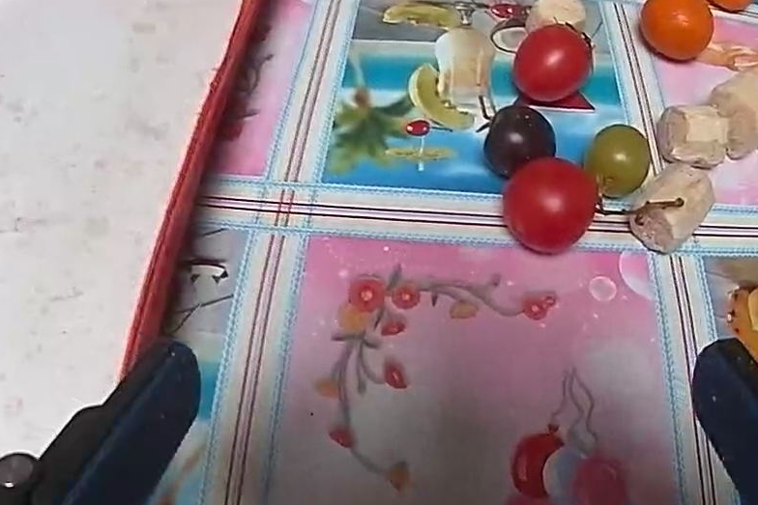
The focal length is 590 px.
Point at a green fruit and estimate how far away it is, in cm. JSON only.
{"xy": [617, 157], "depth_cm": 20.4}
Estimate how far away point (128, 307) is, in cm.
17.5
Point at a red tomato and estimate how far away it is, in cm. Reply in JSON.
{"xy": [552, 197], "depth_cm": 18.5}
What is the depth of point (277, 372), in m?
0.170
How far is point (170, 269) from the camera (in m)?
0.175
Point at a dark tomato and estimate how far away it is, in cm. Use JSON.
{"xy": [520, 136], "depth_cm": 20.5}
